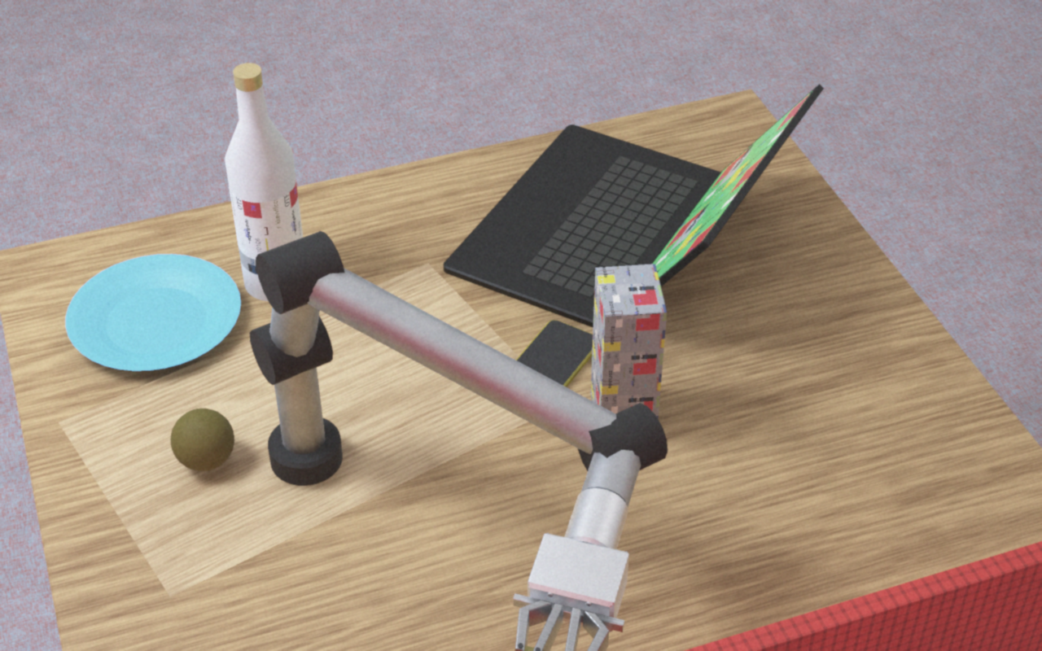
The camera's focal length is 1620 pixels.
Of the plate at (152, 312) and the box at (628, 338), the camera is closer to the box.
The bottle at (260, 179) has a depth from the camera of 1.80 meters.
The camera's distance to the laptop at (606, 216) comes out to 2.02 meters.
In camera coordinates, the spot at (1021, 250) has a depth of 3.32 meters.
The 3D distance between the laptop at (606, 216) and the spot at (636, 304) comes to 0.40 meters.
